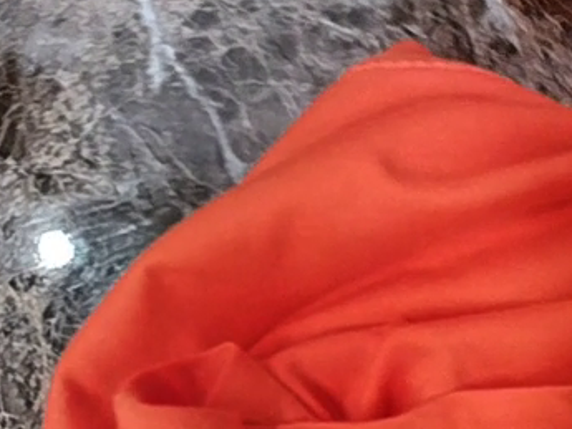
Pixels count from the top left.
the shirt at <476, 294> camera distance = 91mm
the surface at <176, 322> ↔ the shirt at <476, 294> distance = 52mm
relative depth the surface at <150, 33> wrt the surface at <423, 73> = 42mm
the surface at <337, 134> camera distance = 101mm
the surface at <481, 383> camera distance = 84mm
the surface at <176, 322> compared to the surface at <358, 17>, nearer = the surface at <176, 322>
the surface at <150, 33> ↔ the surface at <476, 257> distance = 109mm
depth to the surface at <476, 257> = 92mm
